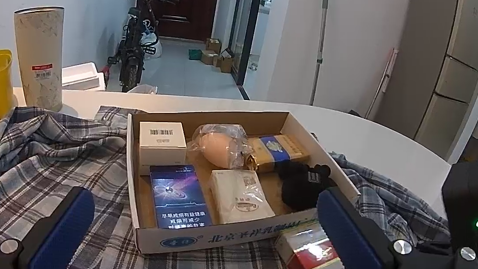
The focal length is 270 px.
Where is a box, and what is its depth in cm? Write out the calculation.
Location: (161, 140)
Edge pixels: (138, 148), (186, 148)
Size in pixels = 186 − 138 = 48 px
Actual size ≈ 5.2 cm
Depth = focal length × actual size / size in pixels = 270 × 5.2 / 48 = 29.2 cm
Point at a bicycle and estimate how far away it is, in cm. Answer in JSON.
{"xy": [131, 51], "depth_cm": 189.3}
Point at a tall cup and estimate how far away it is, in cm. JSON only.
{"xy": [39, 27], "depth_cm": 31.9}
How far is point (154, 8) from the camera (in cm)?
389.2
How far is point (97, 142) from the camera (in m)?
0.32
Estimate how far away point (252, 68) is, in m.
2.82
